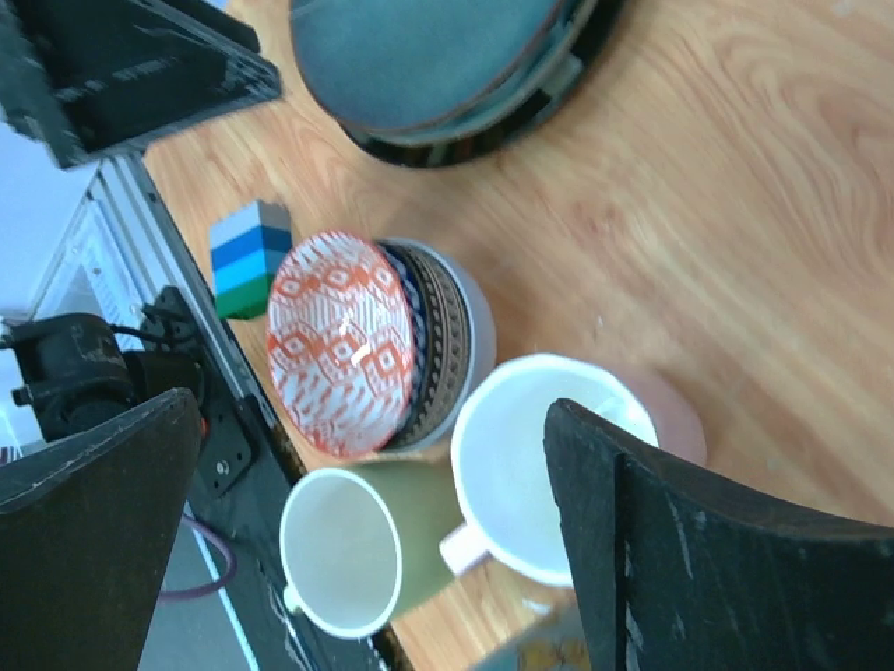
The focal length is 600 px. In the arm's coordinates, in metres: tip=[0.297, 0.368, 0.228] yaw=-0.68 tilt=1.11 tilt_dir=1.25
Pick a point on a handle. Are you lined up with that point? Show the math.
Handle: at (463, 545)
Spot straight below the gripper: (619, 401)
Offset right in the picture ≈ -0.040 m
Offset up in the picture ≈ -0.060 m
Picture right, in the arm's axes = (cos(yaw), sin(yaw)) = (cos(-0.68), sin(-0.68)) = (0.778, -0.629)
Picture up, in the arm's axes = (-sin(yaw), cos(yaw)) = (0.629, 0.778)
Move = offset right · picture right + offset up · picture up = -0.040 · (0.778, -0.629) + (-0.060) · (0.629, 0.778) = (-0.069, -0.022) m
Target = tip + move = (0.297, 0.368) + (-0.069, -0.022) = (0.228, 0.346) m
Length of the move = √((-0.069)² + (-0.022)²) = 0.072 m
Lined up (within 0.02 m)? 0.072 ≥ 0.02, so no
